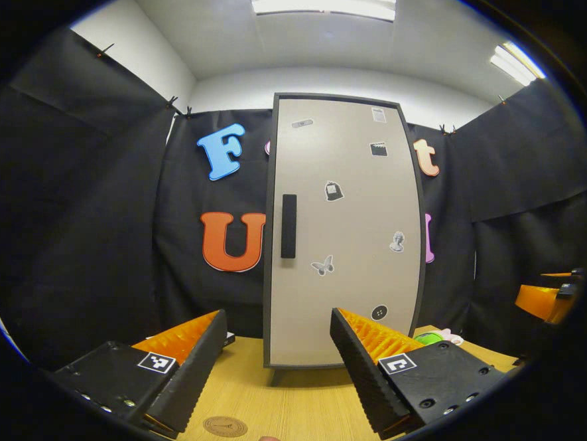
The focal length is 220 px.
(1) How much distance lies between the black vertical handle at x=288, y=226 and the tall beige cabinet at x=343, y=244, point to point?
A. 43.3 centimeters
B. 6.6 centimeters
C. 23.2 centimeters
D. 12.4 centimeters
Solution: D
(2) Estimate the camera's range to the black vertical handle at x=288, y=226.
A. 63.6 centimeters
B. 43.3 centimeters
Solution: B
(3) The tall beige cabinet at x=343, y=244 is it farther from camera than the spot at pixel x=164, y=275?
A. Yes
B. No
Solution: B
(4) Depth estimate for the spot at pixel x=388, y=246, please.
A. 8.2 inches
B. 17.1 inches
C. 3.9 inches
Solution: B
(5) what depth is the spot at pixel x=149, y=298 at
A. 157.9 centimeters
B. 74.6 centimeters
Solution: B
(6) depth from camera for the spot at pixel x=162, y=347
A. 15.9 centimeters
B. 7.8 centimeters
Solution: B
